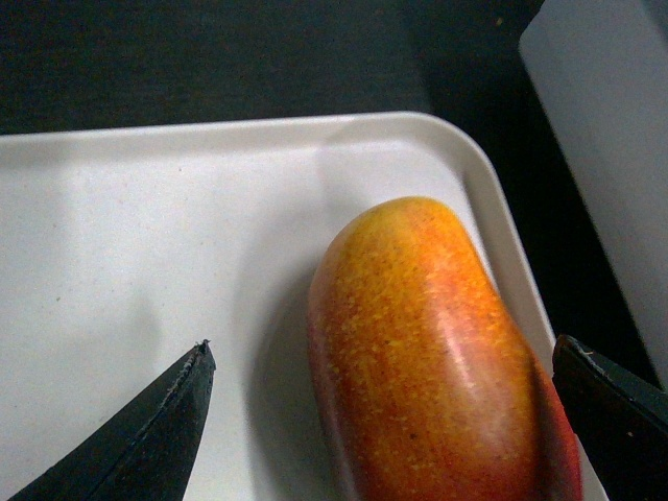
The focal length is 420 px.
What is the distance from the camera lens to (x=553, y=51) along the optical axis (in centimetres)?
16.2

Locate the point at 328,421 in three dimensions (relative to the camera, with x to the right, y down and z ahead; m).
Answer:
(-0.004, 0.040, 0.103)

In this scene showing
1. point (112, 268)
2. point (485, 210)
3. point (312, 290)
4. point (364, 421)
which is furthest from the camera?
point (485, 210)

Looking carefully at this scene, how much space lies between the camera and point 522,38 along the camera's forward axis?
18.1 centimetres

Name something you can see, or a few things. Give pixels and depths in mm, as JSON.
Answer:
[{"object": "mango", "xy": [438, 312], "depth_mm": 92}]

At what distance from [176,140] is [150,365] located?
81 millimetres

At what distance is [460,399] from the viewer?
86mm

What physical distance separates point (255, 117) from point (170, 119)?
33 mm

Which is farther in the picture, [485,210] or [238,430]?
[485,210]

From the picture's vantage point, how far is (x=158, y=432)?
75mm

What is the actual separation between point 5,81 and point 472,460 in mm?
203

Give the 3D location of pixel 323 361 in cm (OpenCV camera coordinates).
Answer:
(-0.5, 2.5, 10.1)

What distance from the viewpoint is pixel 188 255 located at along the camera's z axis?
0.481ft

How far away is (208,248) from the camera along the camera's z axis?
0.149m

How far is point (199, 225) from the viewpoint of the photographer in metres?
0.151

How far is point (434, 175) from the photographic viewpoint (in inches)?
6.82

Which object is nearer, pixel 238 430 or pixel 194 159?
pixel 238 430

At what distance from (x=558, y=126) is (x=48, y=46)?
0.684 ft
